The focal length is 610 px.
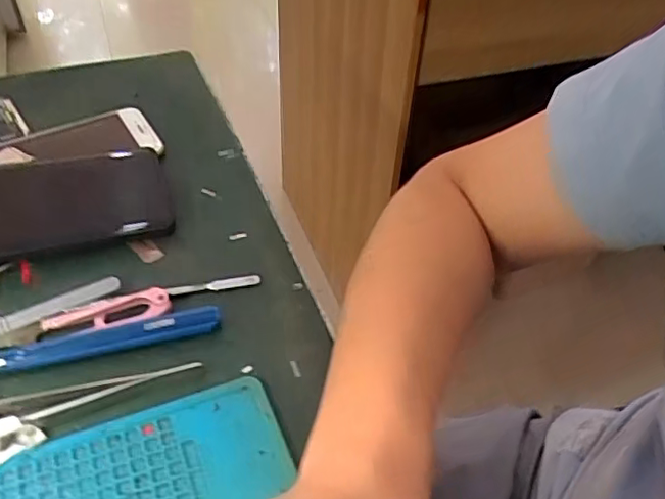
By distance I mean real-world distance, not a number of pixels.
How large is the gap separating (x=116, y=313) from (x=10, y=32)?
223.4cm

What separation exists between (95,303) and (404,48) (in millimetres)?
571

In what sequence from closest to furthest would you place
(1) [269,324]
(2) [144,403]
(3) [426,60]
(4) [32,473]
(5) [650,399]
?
1. (4) [32,473]
2. (2) [144,403]
3. (1) [269,324]
4. (5) [650,399]
5. (3) [426,60]

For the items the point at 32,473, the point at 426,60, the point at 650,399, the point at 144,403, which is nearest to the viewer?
the point at 32,473

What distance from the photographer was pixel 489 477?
527mm

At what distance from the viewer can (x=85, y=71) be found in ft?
1.762

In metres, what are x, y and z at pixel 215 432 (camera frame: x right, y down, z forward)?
(-0.057, 0.089, 0.296)

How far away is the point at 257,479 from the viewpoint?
11.04 inches

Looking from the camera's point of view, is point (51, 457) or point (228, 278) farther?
point (228, 278)

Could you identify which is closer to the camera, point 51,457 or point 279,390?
point 51,457

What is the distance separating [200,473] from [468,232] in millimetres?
186

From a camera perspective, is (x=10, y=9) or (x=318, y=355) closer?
(x=318, y=355)

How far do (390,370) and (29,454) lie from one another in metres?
0.174

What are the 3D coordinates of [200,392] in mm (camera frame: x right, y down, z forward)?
(-67, 72, 307)

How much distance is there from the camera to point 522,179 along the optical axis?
341mm

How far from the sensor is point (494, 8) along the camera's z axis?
0.758m

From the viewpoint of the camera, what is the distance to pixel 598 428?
502mm

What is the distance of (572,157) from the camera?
0.309 meters

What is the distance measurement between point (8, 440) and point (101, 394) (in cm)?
4.5

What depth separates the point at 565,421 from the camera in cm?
52.6

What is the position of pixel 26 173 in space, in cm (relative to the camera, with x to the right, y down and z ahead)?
(-19.3, -4.8, 38.1)

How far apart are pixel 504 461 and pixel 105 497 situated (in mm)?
377

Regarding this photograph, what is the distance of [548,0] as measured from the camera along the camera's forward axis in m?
0.802
